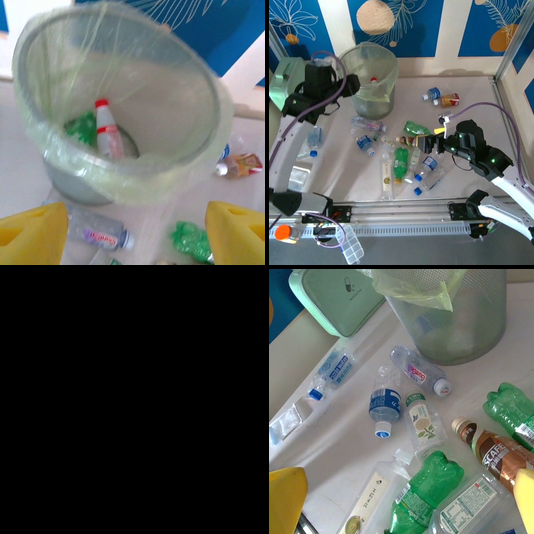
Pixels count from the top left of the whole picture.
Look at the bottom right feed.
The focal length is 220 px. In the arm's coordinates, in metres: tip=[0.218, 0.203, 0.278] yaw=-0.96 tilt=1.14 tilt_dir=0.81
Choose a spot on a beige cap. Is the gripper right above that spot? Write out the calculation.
Beige cap: pixel (458, 424)
Spot straight below the gripper: (480, 529)
Error right in the picture ~ -0.011 m
Error up in the picture ~ 0.155 m
Picture right, in the arm's axes = (cos(yaw), sin(yaw)) = (cos(-0.96), sin(-0.96)) = (0.574, -0.819)
Picture up, in the arm's axes = (-sin(yaw), cos(yaw)) = (0.819, 0.574)
Move = error right * picture right + error up * picture up = -0.011 * (0.574, -0.819) + 0.155 * (0.819, 0.574) = (0.121, 0.098) m
New position = tip + move = (0.218, 0.203) + (0.121, 0.098) = (0.339, 0.301) m
Length of the move = sqrt(0.121**2 + 0.098**2) = 0.156 m
Lined up (within 0.02 m)? 0.156 >= 0.02, so no
